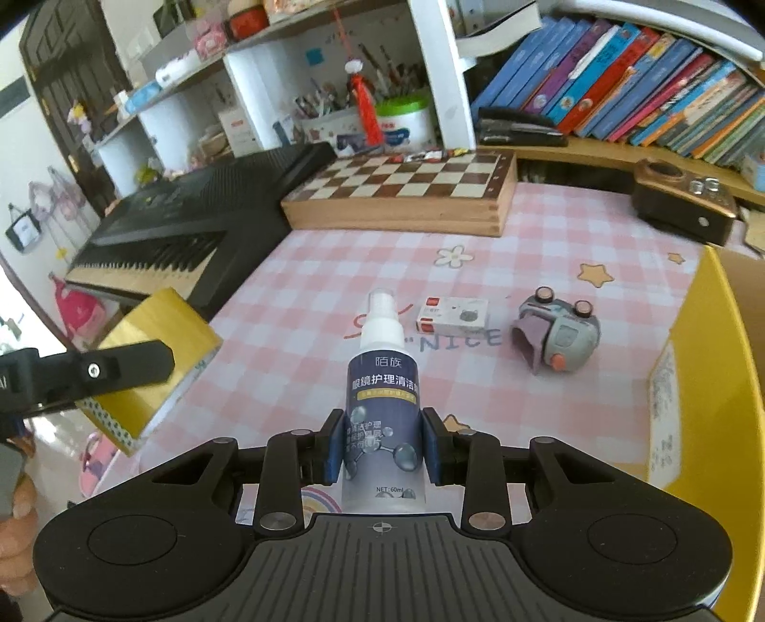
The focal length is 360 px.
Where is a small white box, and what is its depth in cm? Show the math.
Position in the image: (452, 315)
Edges: (418, 314), (486, 318)
Apparent span = sqrt((486 - 418)^2 + (318 - 314)^2) = 68 px
True span: about 5.4 cm
Distance from the camera = focal length * true span / apparent span = 360 * 5.4 / 68 = 28.6 cm
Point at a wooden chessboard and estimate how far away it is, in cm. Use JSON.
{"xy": [406, 191], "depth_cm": 37.1}
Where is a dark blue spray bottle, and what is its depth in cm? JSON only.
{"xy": [382, 396], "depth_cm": 12.0}
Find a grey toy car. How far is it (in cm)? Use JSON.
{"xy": [557, 337], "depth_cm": 21.2}
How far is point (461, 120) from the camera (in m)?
0.400
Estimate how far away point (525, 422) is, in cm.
21.5
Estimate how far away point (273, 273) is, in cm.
40.9
